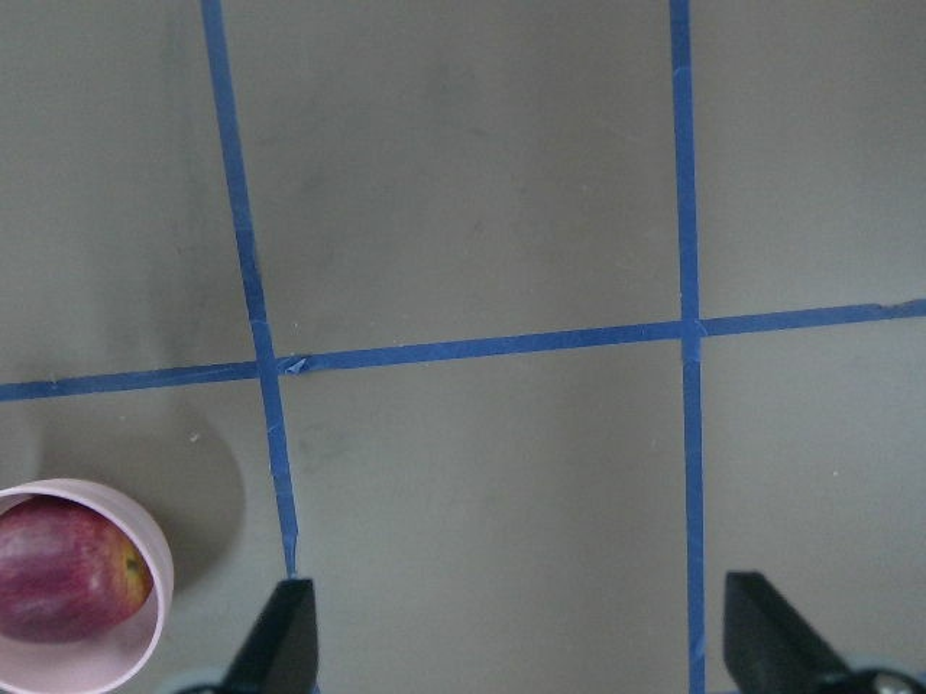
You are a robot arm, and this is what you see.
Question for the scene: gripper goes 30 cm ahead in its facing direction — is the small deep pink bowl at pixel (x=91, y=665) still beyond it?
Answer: No.
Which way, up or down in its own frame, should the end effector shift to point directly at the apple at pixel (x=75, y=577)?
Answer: Down.
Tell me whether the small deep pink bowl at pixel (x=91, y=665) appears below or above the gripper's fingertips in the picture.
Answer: Below.
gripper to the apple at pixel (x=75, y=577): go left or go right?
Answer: Left.
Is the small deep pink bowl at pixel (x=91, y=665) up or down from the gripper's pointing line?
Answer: Down.
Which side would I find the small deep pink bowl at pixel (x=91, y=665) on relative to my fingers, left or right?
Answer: Left.
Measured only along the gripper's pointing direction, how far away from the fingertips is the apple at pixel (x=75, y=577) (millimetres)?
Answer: 155 mm.
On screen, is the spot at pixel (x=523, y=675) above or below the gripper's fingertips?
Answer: Below.
